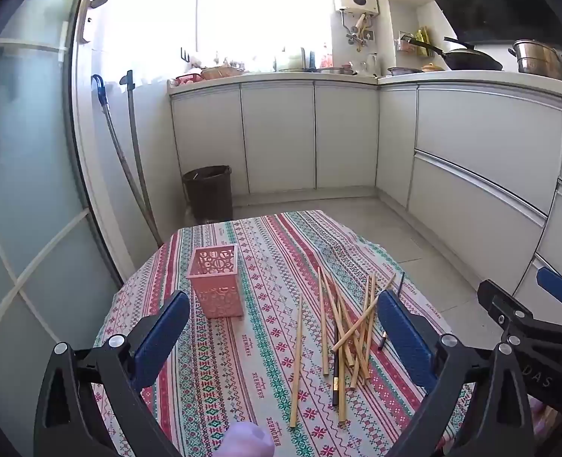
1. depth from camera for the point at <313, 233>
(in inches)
Looks like 23.0 inches.
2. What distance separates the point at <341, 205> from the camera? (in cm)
About 137.0 centimeters.
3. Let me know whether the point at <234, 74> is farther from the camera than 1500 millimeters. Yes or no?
no
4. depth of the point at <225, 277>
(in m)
That's 0.319 meters.
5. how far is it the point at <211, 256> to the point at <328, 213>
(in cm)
Around 100.3 centimeters, point to point.
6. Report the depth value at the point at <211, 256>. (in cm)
I'd estimate 38.1 centimeters.
